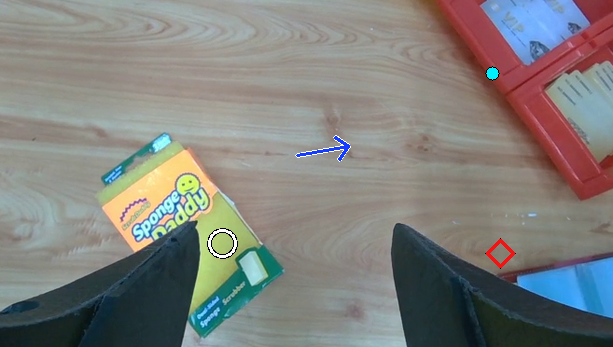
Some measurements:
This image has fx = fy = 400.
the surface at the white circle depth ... 276 millimeters.
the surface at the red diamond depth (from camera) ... 373 millimeters.
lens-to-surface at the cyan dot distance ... 391 millimeters.
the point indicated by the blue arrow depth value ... 381 millimeters.
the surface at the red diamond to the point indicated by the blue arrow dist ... 171 millimeters.
